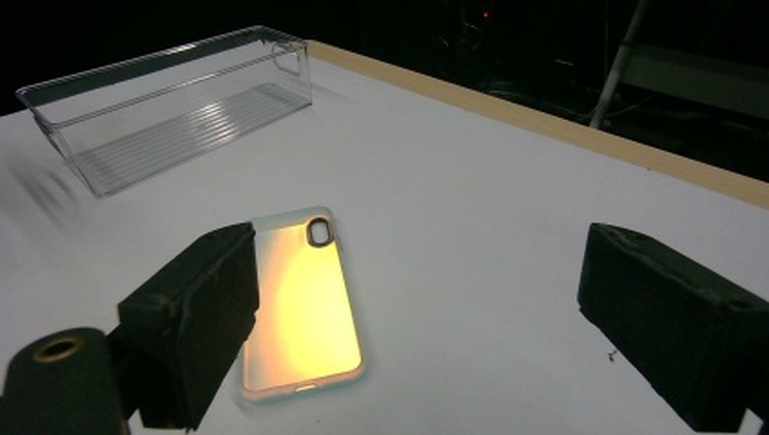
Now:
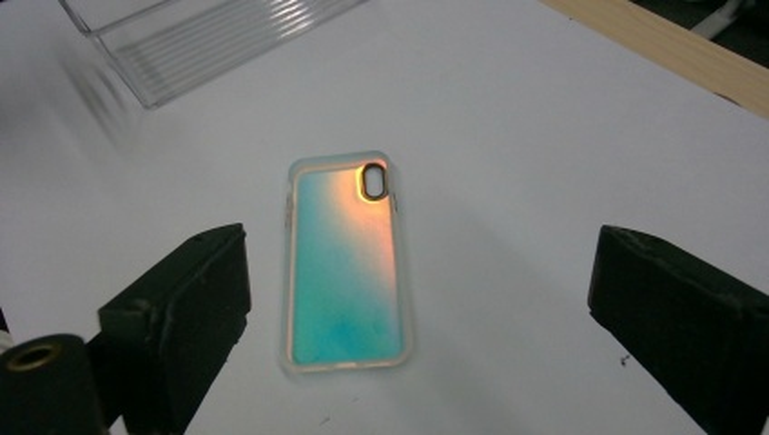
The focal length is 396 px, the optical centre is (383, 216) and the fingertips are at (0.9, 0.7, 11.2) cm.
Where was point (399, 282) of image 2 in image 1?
[352, 307]
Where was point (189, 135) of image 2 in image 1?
[140, 214]
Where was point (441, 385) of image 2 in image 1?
[403, 391]
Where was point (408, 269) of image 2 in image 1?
[359, 299]
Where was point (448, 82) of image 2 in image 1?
[377, 158]
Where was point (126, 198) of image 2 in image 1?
[71, 272]
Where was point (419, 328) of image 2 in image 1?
[375, 347]
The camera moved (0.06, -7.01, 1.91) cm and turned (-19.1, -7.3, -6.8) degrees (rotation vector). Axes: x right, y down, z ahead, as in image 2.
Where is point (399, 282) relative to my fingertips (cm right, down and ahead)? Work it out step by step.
Match in image 1: (352, 307)
Lens distortion: small
With the camera's turn undone = (352, 307) rotated by (19.1, 7.3, 6.8) degrees = (400, 172)
Shift in y = 172 - 282 = -110 px
Pixels from centre = 172 - 216 = -44 px
Depth = (focal length * move down - pixels from centre * move ahead) / shift = (396 * (-7.01) - (-44) * 1.91) / (-110) = (-2775.96 - (-84.04)) / (-110) = -2691.92 / (-110) = 24.5 cm
Right of the camera = (x - centre x) * depth / focal length = (399 - 383) * 24.5 / 396 = 1.0 cm
Down from the camera = (y - centre y) * depth / focal length = (282 - 216) * 24.5 / 396 = 4.1 cm
From the fingertips = (right, down, depth) - fingertips = (1.0, 4.1, 24.5) - (0.9, 0.7, 11.2) = (0.1, 3.4, 13.3) cm
Would the fingertips close on that exact spot? no
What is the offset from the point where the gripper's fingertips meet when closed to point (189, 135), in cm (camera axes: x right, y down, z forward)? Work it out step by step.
Match in image 1: (140, 214)
Lens distortion: small
With the camera's turn undone = (140, 214) rotated by (19.1, 7.3, 6.8) degrees = (201, 55)
Shift in y = 55 - 135 = -80 px
Pixels from centre = 55 - 216 = -161 px
Depth = (focal length * move down - pixels from centre * move ahead) / shift = (396 * (-7.01) - (-161) * 1.91) / (-80) = (-2775.96 - (-307.51)) / (-80) = -2468.45 / (-80) = 30.9 cm
Right of the camera ≈ -15.3 cm
Down from the camera ≈ -6.4 cm
From the fingertips = (right, down, depth) - fingertips = (-15.3, -6.4, 30.9) - (0.9, 0.7, 11.2) = (-16.2, -7.1, 19.7) cm
Would the fingertips close on that exact spot? no
